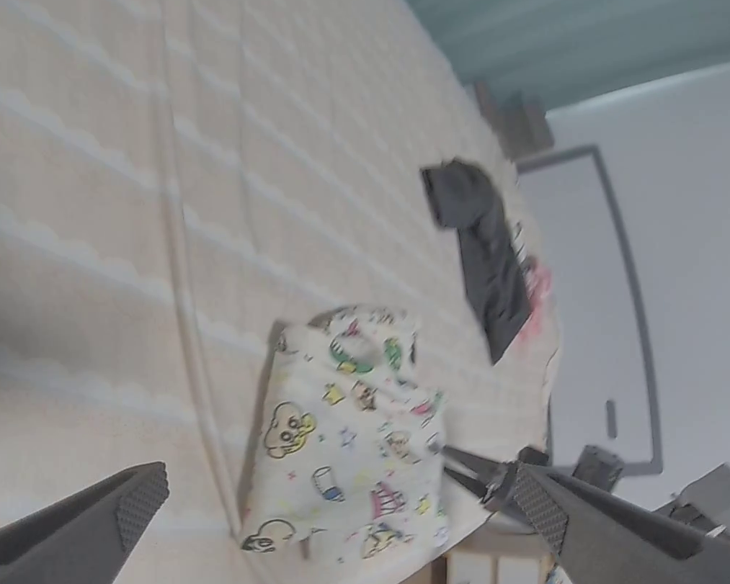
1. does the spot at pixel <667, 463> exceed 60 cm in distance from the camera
Yes.
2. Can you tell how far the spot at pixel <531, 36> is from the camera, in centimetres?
The depth is 137.2 cm.
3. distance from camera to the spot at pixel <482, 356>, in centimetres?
I'd say 82.2 cm.
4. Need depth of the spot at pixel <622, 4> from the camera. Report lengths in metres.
The spot at pixel <622, 4> sits about 1.134 m away.
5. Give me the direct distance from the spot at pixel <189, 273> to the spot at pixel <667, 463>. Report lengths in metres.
roughly 1.668 m
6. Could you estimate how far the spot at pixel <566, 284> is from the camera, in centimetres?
Close to 154.6 cm.
